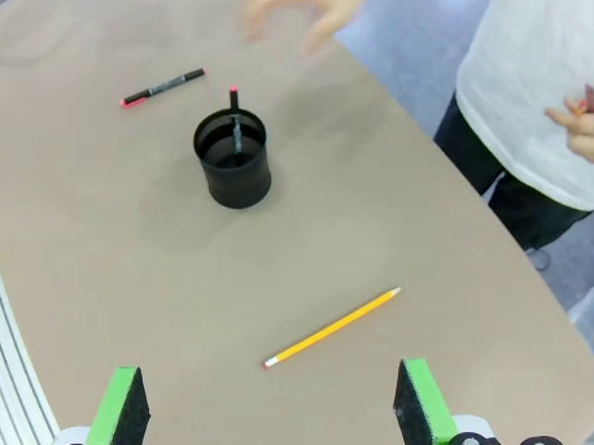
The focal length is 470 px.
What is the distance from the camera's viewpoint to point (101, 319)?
530 mm

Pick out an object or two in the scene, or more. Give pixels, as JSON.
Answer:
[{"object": "pen holder", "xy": [234, 160]}]

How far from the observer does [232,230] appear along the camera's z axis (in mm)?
576

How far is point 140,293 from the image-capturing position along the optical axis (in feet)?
1.781

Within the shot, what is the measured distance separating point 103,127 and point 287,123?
0.882 ft

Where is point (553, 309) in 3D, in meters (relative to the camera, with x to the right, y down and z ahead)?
(0.325, 0.106, 0.530)

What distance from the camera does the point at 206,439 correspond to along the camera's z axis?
1.560ft

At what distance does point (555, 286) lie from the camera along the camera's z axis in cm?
145.9

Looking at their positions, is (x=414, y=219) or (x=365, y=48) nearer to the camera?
(x=414, y=219)

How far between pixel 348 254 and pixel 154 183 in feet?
0.877

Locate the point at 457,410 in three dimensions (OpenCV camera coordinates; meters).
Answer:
(0.184, 0.210, 0.486)

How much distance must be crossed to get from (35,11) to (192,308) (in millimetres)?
685

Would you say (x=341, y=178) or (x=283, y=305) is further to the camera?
(x=341, y=178)

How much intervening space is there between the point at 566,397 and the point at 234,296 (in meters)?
0.428

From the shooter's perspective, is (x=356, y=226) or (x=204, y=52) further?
(x=204, y=52)

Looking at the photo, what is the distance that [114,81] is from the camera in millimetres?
678

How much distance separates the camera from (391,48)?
193.8cm

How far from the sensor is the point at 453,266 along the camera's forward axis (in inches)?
21.84
